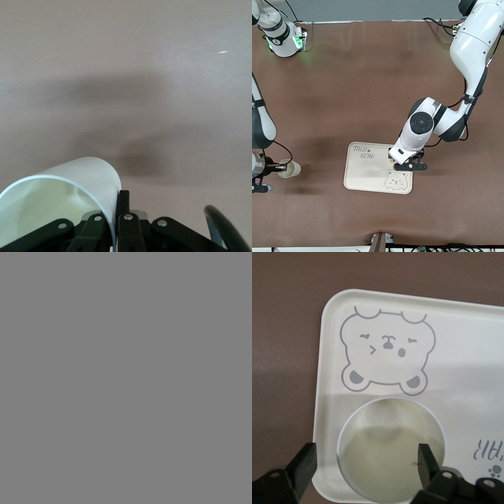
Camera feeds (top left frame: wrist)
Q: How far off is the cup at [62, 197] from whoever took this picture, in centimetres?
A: 18.4
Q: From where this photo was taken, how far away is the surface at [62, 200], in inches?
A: 7.2
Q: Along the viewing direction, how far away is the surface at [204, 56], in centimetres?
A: 20.7
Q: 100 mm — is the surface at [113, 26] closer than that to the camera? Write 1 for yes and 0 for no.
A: 0
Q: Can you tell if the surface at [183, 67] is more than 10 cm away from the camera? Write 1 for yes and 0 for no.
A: 1
